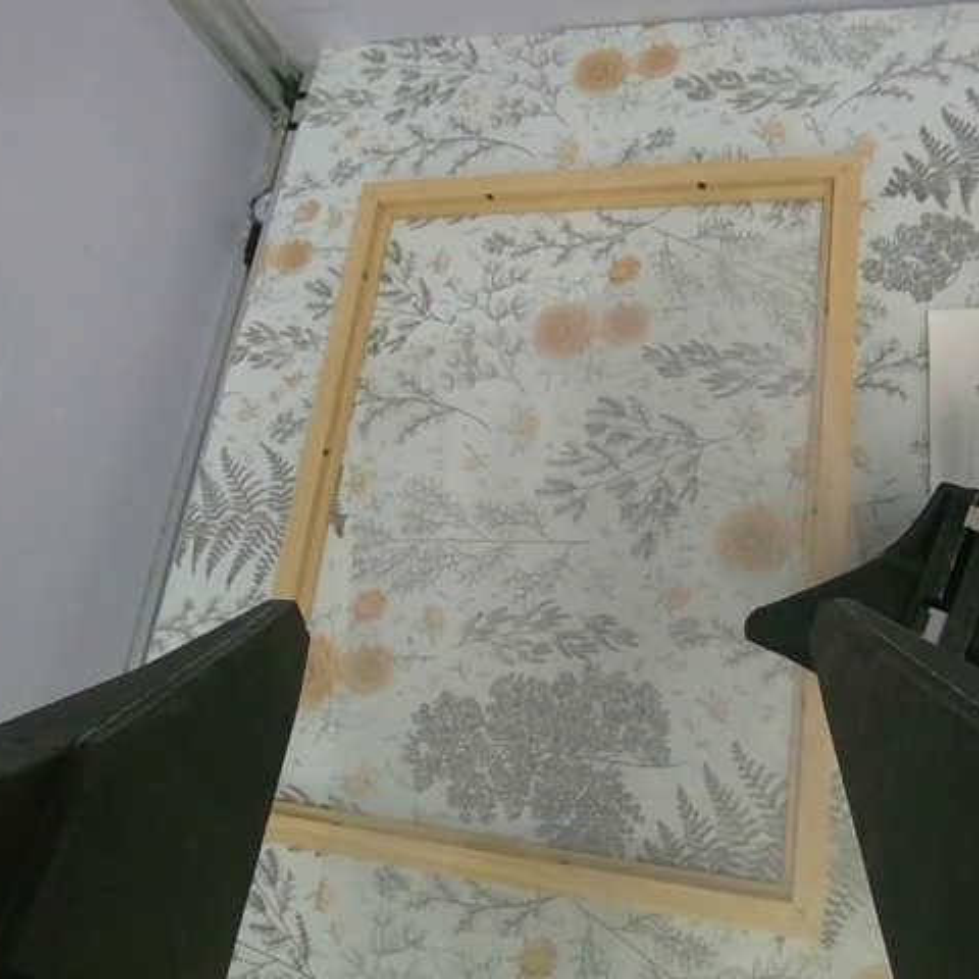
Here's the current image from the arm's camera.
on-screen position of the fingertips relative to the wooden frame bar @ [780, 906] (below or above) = above
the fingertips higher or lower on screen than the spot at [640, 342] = lower
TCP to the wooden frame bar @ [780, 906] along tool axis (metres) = 0.042
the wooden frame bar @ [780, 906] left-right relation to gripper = right
